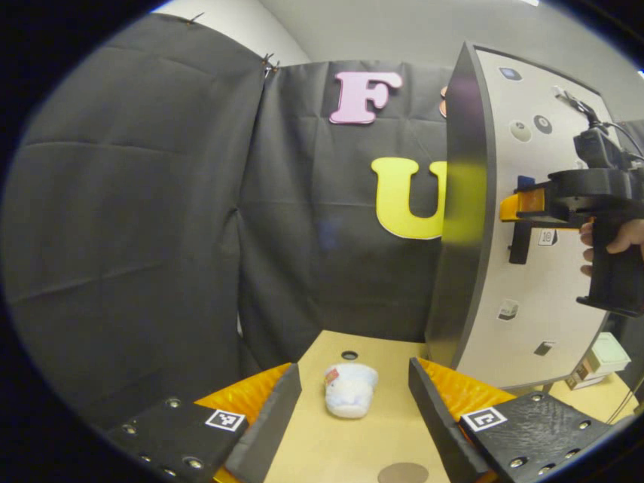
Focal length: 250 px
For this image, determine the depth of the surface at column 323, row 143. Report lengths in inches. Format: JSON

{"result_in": 36.9}

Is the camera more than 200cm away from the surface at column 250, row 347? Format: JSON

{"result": false}

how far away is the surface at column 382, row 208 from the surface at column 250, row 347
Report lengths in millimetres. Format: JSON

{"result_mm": 1070}

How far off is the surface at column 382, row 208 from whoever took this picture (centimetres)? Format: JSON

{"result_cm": 86.2}

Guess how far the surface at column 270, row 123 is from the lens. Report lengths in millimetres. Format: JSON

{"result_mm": 972}

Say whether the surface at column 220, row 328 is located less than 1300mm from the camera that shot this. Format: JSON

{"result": true}

